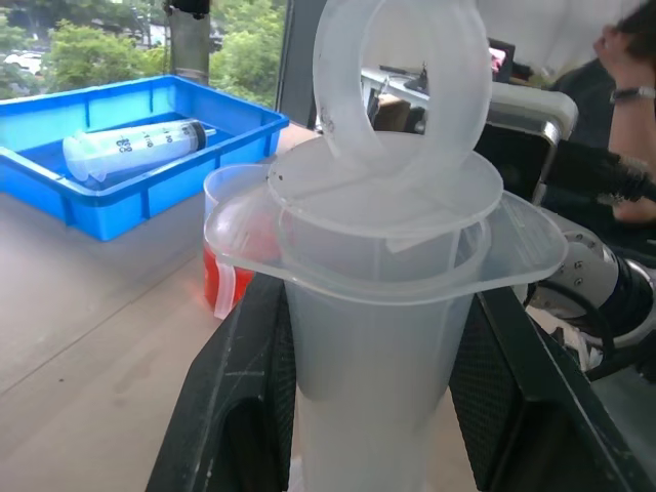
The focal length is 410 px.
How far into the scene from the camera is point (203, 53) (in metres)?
0.61

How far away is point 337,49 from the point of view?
2.40 inches

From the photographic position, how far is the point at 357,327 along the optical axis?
6.7 centimetres

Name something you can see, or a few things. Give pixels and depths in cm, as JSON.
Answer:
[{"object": "syringe", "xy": [384, 309], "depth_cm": 6.3}]

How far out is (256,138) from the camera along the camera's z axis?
0.52 meters

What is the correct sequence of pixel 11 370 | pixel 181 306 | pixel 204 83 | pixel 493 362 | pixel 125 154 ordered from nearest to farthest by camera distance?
pixel 493 362 → pixel 11 370 → pixel 181 306 → pixel 125 154 → pixel 204 83

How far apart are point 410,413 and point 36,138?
1.730ft

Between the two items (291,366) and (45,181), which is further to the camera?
(45,181)

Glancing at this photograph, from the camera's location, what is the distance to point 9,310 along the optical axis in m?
0.27

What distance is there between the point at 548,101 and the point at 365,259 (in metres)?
0.13

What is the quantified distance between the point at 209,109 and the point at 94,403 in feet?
1.58

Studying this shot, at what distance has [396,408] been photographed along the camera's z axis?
0.08 meters

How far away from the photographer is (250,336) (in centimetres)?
6.6

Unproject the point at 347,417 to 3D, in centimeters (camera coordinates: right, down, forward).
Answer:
(0.4, 3.5, 8.3)

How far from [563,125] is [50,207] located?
407 millimetres

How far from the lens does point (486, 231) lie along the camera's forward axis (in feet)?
0.24

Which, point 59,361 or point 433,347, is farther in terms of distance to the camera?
point 59,361

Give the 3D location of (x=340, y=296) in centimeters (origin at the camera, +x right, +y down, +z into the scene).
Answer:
(0.2, 0.8, 6.5)
